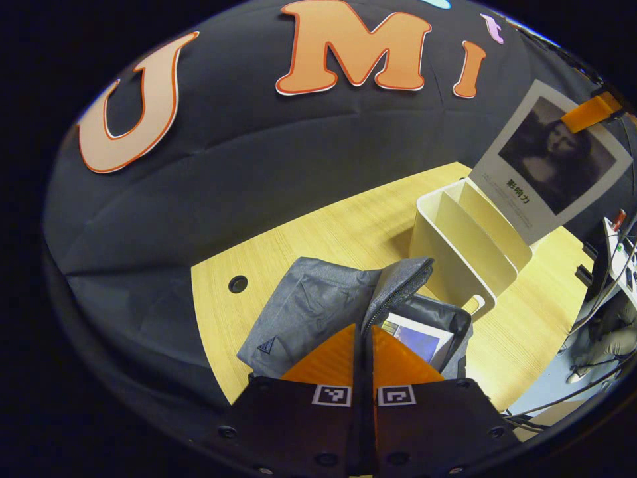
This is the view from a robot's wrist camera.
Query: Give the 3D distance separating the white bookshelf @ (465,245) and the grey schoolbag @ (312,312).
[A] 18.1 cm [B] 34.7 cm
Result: B
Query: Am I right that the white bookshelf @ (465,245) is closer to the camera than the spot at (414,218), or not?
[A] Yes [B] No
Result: A
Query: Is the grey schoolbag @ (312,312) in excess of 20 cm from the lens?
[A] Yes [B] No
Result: A
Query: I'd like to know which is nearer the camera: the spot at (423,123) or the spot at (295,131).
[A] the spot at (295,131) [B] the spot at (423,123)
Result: A
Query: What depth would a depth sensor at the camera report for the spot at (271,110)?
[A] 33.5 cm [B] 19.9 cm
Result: A
